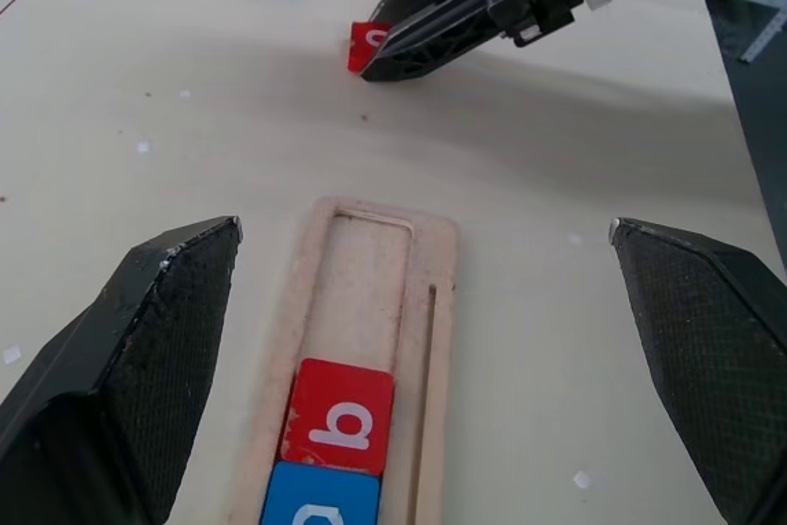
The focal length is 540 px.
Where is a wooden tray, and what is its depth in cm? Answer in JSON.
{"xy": [375, 278], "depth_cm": 20.5}
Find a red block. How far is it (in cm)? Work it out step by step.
Pixel: (361, 40)
Opposite edges: (367, 63), (371, 22)
Apparent size = sqrt((371 - 367)**2 + (63 - 22)**2) = 41 px
Actual size ~ 2.1 cm
Depth = focal length * actual size / apparent size = 540 * 2.1 / 41 = 27.7 cm
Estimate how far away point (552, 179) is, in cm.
24.7
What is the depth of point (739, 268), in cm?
7.2
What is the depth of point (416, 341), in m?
0.19
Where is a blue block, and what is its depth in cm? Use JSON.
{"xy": [322, 500], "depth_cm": 15.3}
